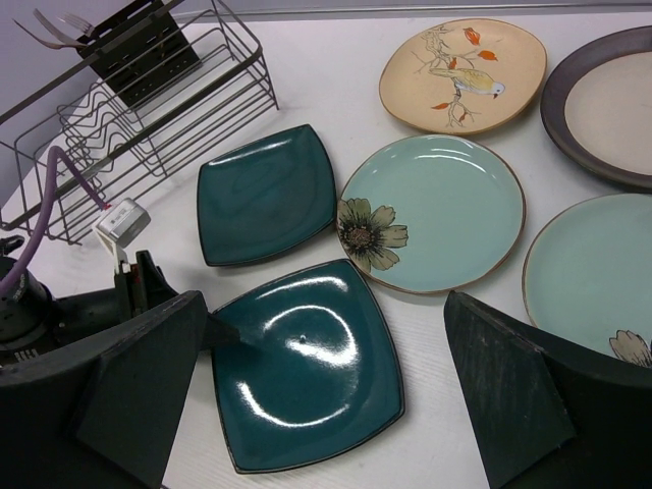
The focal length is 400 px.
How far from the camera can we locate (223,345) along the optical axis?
1.283ft

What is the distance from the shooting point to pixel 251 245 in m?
0.478

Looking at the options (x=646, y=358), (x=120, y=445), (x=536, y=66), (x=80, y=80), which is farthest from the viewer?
(x=80, y=80)

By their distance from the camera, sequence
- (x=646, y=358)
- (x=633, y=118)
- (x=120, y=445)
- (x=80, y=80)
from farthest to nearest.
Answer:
(x=80, y=80) → (x=633, y=118) → (x=646, y=358) → (x=120, y=445)

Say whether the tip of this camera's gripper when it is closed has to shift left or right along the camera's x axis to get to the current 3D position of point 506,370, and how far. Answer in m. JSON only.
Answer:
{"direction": "right", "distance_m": 0.045}

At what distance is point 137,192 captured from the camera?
1.993 feet

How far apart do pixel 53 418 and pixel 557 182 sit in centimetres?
46.9

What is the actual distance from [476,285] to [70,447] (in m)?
0.379

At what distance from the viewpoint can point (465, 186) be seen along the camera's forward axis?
0.449 meters

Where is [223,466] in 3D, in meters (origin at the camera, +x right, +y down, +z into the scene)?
(-0.097, 0.218, 0.389)

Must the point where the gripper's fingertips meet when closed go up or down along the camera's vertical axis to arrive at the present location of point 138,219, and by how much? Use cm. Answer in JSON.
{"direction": "up", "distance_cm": 4.4}

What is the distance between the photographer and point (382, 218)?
1.502 feet

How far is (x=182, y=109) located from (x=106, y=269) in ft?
0.812

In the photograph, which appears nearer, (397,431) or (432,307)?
(397,431)

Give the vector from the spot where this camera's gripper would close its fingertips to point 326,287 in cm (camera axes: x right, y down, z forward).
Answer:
(0.4, 2.6, 27.3)

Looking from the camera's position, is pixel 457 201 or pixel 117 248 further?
pixel 457 201

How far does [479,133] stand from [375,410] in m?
0.334

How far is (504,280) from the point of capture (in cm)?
39.0

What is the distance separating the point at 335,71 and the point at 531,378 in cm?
59.1

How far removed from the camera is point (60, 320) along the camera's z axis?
0.341m

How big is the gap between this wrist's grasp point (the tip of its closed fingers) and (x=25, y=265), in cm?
26.2

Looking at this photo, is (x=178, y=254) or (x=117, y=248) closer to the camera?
(x=117, y=248)

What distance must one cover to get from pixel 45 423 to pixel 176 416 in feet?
0.198

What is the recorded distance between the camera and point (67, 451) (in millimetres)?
72

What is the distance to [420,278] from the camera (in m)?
0.405

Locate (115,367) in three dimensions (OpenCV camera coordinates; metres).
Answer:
(-0.045, 0.027, 0.088)

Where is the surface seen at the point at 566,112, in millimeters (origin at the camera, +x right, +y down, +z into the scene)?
(272, -145, 441)
